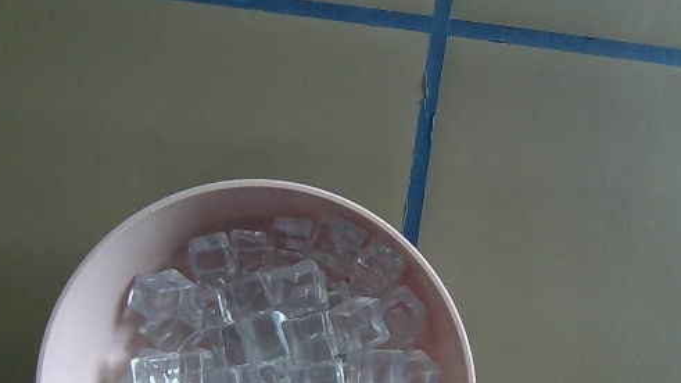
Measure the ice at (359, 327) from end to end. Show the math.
Real size: about 2.7 cm
Endpoints: (352, 299), (365, 348)
Size in pixels = sqrt((365 - 352)^2 + (348 - 299)^2) = 51 px
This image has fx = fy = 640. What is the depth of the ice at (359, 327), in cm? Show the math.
Distance = focal length * real size / size in pixels = 640 * 2.7 / 51 = 33.9 cm
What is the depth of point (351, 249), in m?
0.324
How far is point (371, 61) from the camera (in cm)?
38.6
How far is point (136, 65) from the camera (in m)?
0.388
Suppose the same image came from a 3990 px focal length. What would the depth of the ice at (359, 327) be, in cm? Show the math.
Distance = focal length * real size / size in pixels = 3990 * 2.7 / 51 = 211.2 cm
